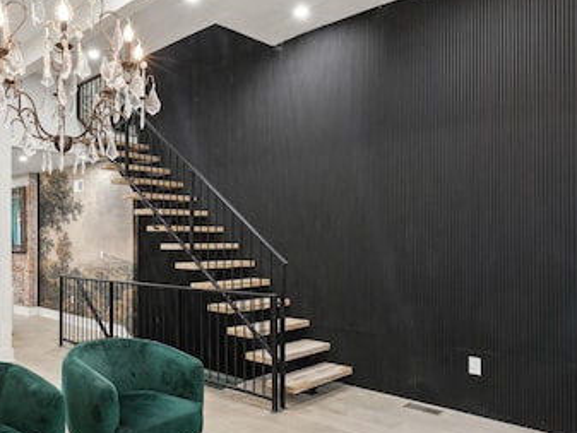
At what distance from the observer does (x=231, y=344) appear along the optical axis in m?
5.62

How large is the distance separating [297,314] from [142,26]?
10.9 feet

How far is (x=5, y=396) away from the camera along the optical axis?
240cm

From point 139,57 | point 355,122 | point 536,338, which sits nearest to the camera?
point 139,57

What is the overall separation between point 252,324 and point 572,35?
130 inches

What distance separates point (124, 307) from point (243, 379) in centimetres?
247

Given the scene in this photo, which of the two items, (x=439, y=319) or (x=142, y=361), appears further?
(x=439, y=319)

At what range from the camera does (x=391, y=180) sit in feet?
16.2

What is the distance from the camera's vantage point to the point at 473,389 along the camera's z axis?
4.43m

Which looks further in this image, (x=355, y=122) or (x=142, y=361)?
(x=355, y=122)

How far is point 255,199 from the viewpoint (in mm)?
5851

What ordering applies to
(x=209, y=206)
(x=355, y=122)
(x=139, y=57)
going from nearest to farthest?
(x=139, y=57)
(x=355, y=122)
(x=209, y=206)

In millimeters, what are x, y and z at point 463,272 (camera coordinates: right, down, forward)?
(1387, 477, 4544)

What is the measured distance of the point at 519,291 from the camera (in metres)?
4.30

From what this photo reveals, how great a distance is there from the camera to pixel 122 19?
14.1ft

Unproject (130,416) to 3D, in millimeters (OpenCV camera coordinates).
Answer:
(-864, 1098, 2636)

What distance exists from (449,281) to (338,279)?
3.39ft

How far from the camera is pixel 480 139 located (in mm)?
4524

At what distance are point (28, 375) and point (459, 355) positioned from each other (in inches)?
135

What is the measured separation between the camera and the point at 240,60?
6.08 m

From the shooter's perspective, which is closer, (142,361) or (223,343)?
(142,361)

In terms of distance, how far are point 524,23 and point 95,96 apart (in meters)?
5.16

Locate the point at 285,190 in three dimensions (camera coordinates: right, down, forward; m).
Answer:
(-0.08, -0.27, 5.60)
